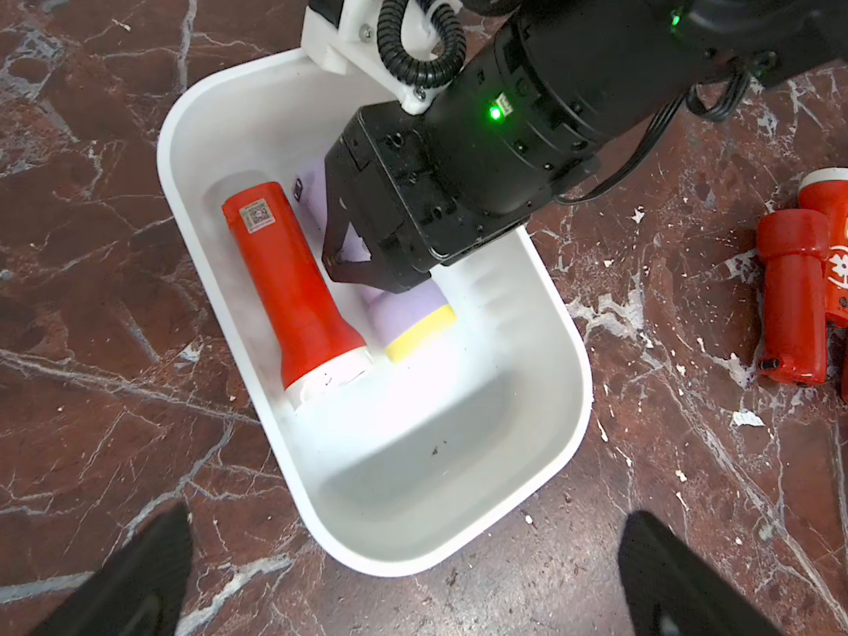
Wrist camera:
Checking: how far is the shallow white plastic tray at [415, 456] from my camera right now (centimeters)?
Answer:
29.2
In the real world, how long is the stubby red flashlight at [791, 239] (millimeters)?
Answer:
124
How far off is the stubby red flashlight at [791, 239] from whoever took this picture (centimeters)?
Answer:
37.8
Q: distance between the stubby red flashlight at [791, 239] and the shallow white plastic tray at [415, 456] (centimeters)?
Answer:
32.7
